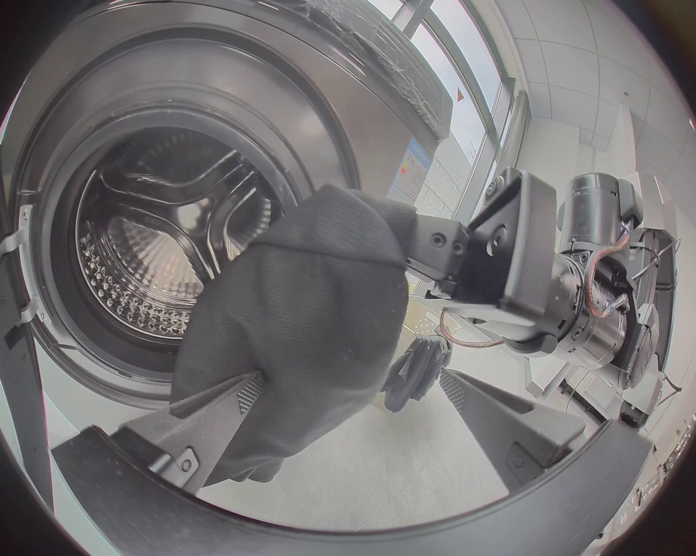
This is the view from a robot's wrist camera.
- depth to point column 291, row 187: 17.0 cm.
- depth to point column 468, row 196: 155.6 cm.
- depth to point column 371, row 114: 16.3 cm.
- depth to point column 394, row 235: 8.6 cm.
